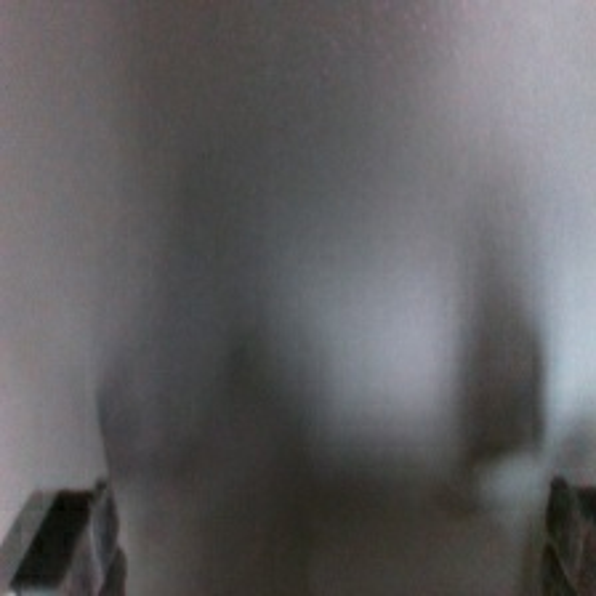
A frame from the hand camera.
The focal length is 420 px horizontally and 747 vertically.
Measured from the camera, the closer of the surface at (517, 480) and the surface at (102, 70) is the surface at (102, 70).
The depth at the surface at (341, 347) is 8.5 cm.
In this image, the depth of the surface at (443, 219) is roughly 8.0 cm.
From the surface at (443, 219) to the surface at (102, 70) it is 6.2 cm.
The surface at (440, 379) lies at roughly 8.7 cm from the camera.
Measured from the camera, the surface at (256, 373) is 8.5 cm away.
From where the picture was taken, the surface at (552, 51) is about 7.4 cm away.
